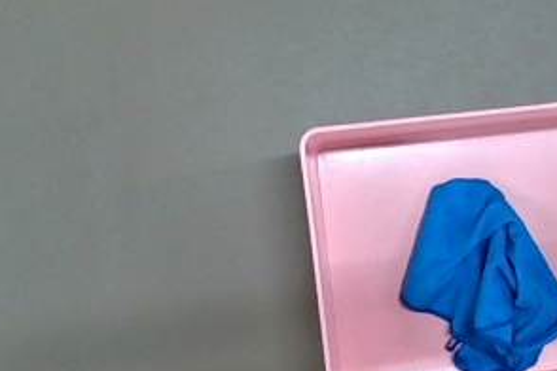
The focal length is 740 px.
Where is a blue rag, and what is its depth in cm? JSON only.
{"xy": [478, 273], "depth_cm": 60.6}
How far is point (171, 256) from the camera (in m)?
0.638
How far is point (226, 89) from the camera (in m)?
0.621
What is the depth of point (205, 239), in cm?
63.7
